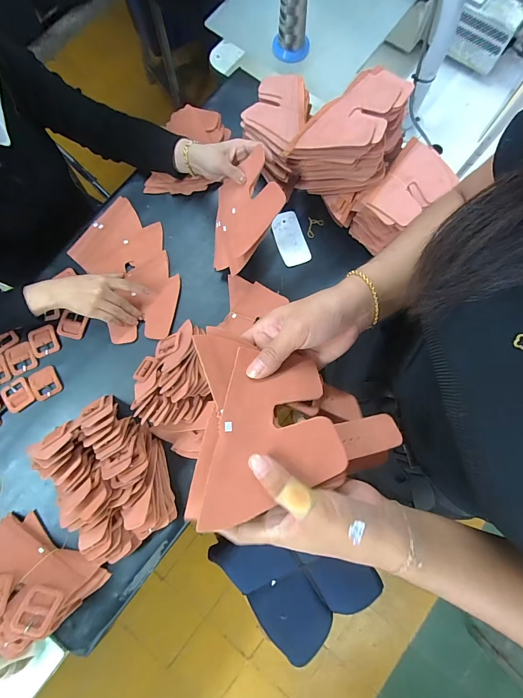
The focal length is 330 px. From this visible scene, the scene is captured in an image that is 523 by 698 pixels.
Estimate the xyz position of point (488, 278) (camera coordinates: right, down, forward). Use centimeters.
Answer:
(14.7, -4.6, 21.4)

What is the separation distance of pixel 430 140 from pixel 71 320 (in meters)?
0.817

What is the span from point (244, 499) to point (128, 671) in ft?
4.471

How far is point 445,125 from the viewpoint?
70.6 centimetres

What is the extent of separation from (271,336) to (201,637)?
51.83 inches

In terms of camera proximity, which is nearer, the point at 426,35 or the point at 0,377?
the point at 0,377

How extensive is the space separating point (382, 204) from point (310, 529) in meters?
0.477

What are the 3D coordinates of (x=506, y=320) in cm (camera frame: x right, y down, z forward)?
(15.5, -1.8, 20.8)

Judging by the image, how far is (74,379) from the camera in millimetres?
584

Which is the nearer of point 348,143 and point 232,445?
point 232,445

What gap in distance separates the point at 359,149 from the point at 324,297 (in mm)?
320

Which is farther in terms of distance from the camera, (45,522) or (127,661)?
(127,661)

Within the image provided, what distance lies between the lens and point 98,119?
0.605 m

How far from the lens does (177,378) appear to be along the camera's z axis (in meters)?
0.496

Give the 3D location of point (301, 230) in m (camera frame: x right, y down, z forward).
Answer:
(0.077, -0.225, 0.628)

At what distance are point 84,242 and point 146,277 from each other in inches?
5.45

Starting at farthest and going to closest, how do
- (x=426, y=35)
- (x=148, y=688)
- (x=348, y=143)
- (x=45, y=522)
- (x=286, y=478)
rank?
(x=148, y=688) → (x=426, y=35) → (x=45, y=522) → (x=348, y=143) → (x=286, y=478)

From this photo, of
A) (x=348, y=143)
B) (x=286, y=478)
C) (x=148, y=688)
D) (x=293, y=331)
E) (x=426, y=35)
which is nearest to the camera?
(x=286, y=478)

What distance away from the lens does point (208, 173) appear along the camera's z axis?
54.2 centimetres

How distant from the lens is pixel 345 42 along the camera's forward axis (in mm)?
738

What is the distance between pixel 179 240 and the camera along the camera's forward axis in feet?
2.067

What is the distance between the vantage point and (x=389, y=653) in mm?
1126

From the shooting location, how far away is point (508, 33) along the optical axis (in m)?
0.648
